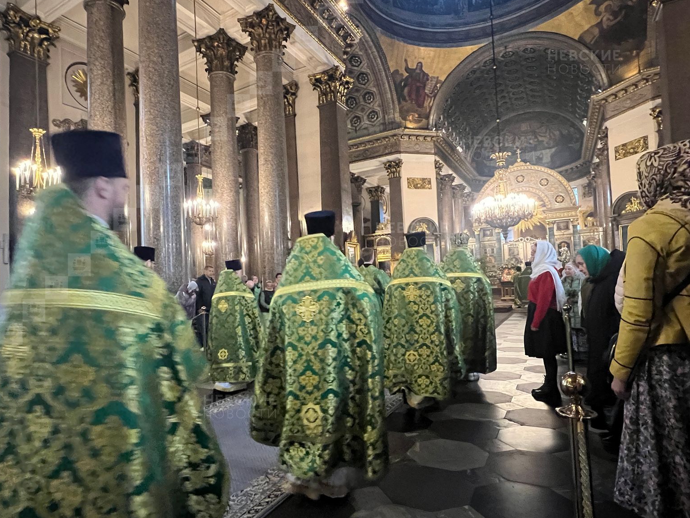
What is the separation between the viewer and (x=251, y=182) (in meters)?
15.5

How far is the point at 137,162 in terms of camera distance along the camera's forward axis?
10737mm

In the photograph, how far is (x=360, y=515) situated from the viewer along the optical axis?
2.60m

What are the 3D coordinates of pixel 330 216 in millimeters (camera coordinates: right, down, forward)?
(-113, -303, 2975)

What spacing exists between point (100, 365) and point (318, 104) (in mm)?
12386

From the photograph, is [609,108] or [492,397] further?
[609,108]

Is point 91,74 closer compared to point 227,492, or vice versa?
point 227,492

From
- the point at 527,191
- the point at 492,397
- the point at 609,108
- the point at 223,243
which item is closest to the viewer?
the point at 492,397

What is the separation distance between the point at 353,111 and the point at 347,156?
8.20 m

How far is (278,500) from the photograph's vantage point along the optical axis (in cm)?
278

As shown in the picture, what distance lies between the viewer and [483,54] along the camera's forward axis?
20.7 metres

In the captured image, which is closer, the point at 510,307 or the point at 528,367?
the point at 528,367

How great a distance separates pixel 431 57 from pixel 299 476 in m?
20.9

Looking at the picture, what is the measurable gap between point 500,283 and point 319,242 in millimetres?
21317

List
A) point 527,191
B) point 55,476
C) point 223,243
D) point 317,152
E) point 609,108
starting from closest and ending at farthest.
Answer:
point 55,476 → point 223,243 → point 317,152 → point 609,108 → point 527,191

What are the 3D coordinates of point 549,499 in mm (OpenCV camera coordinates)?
(1342, 1586, 2764)

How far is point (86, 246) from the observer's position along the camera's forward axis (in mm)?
1260

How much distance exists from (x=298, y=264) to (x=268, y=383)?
0.86 metres

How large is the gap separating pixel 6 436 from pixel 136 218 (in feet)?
36.9

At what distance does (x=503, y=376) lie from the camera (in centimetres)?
641

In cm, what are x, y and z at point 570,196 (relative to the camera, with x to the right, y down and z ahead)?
(1251, -345, 2382)

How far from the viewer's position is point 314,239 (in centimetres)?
288

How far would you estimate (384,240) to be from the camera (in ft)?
69.8
